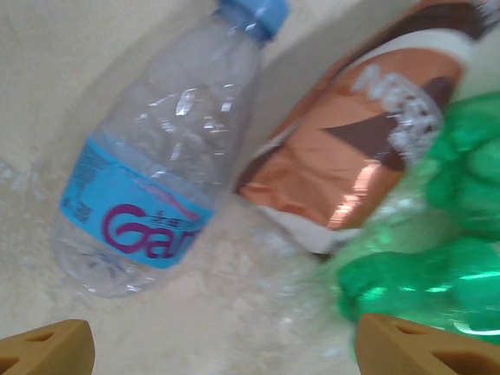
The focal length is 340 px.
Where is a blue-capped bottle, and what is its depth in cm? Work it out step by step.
Pixel: (149, 182)
Opposite edges: (117, 103), (231, 172)
Size in pixels = √((231 - 117)² + (172 - 103)²) = 133 px
Actual size ≈ 6.2 cm
Distance = focal length · actual size / size in pixels = 340 · 6.2 / 133 = 15.8 cm
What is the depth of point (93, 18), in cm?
18.7
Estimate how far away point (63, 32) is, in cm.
19.0
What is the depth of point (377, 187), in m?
0.133
